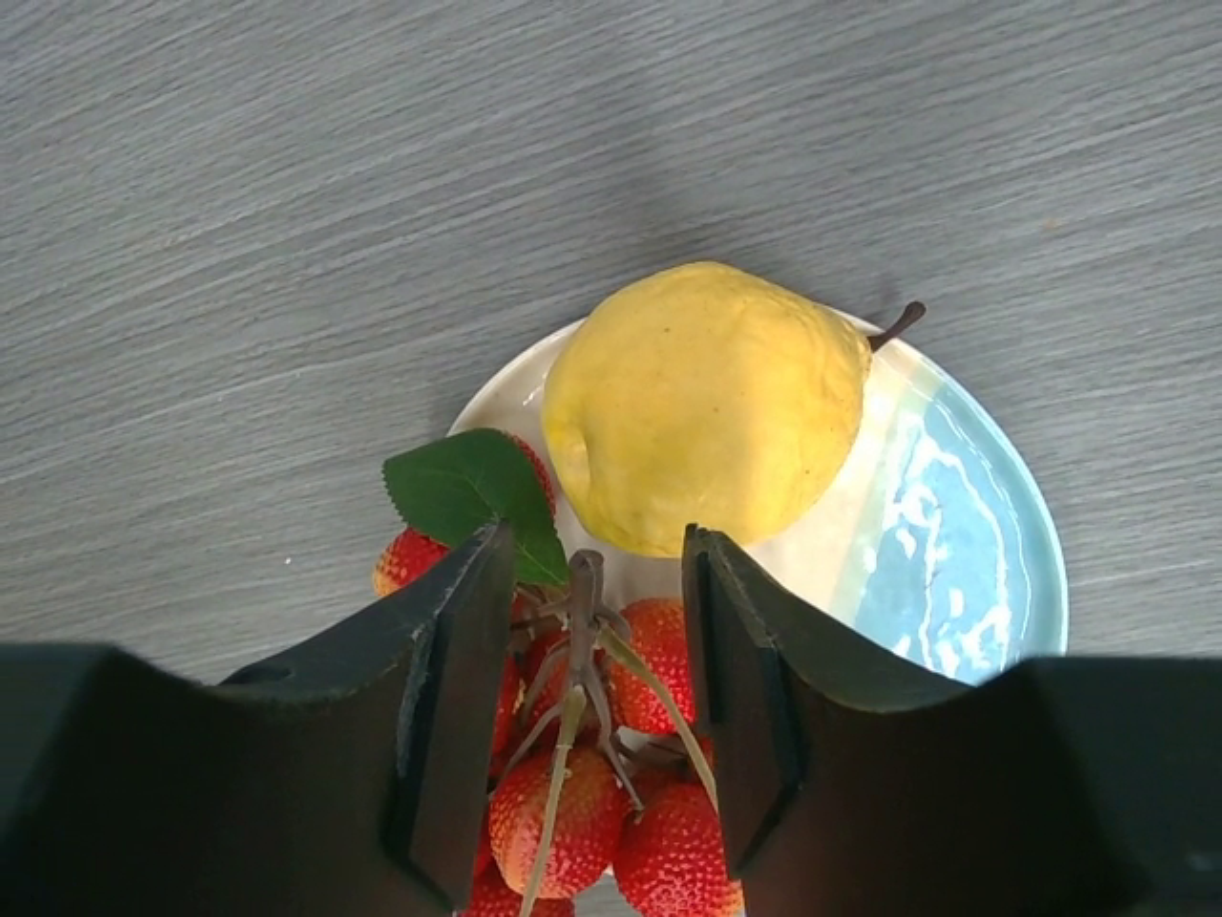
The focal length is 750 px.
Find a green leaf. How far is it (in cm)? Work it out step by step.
Position in the image: (468, 478)
Edge pixels: (428, 536), (544, 497)
Span in the image = sqrt((544 - 428)^2 + (536 - 497)^2) = 122 px
Actual span: about 3.3 cm
Depth = focal length * actual span / span in the image = 750 * 3.3 / 122 = 20.3 cm
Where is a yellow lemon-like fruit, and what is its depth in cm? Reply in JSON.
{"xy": [701, 400], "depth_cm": 15.9}
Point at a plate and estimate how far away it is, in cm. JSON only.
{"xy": [927, 545], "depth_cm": 22.8}
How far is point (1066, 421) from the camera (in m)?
0.220
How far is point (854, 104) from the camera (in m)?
0.213
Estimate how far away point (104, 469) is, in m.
0.286
